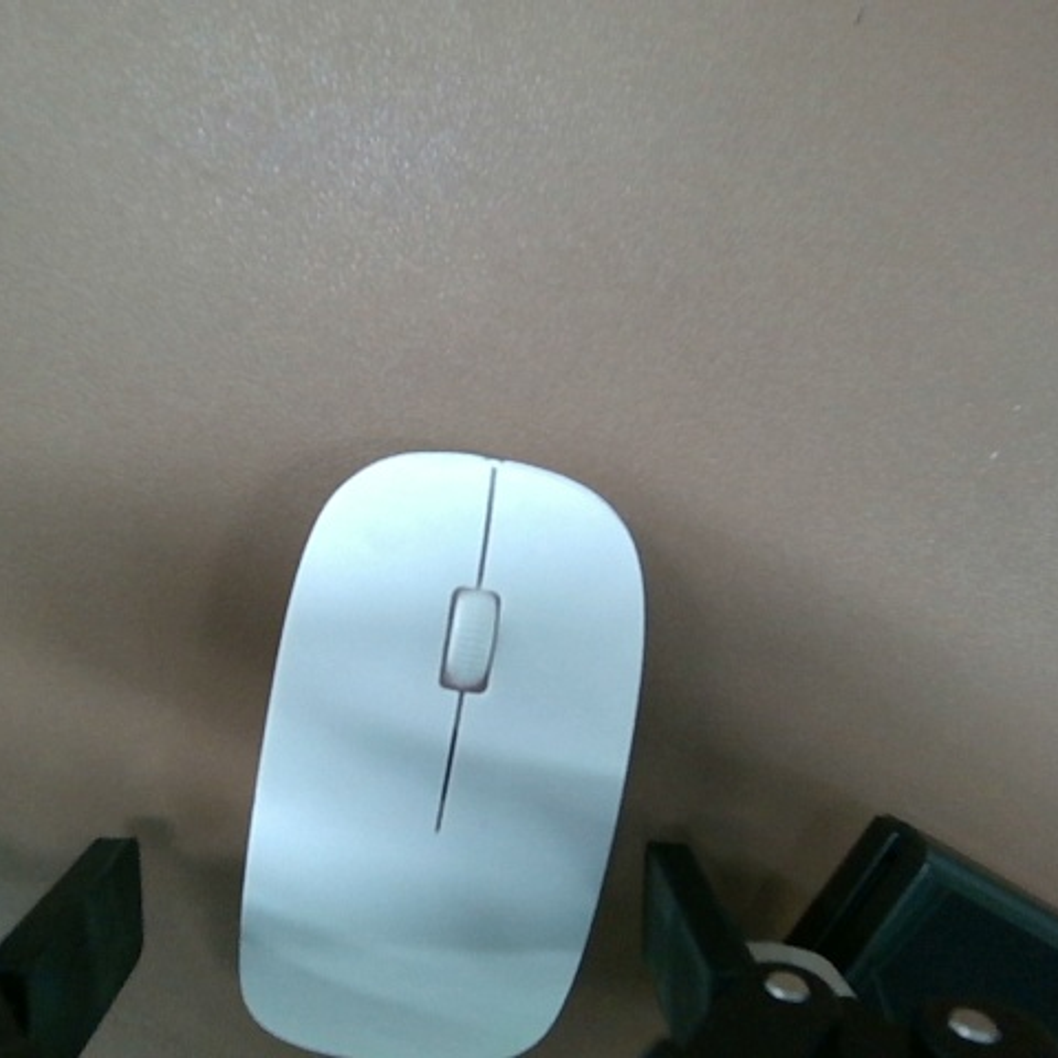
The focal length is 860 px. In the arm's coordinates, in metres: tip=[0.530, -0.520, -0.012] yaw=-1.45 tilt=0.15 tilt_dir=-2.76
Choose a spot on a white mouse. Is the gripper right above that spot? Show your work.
White mouse: at (457, 673)
Going straight down, the gripper lands at: (394, 861)
Gap right in the picture ≈ 0.012 m
Gap up in the picture ≈ 0.045 m
Picture right, in the arm's axes = (cos(yaw), sin(yaw)) = (cos(-1.45), sin(-1.45)) = (0.121, -0.993)
Picture up, in the arm's axes = (-sin(yaw), cos(yaw)) = (0.993, 0.121)
Move = gap right · picture right + gap up · picture up = 0.012 · (0.121, -0.993) + 0.045 · (0.993, 0.121) = (0.046, -0.006) m
Goal = tip + move = (0.530, -0.520) + (0.046, -0.006) = (0.576, -0.526) m
Distance to move = √(0.046² + (-0.006)²) = 0.046 m
Lined up (within 0.02 m)? 0.046 ≥ 0.02, so no
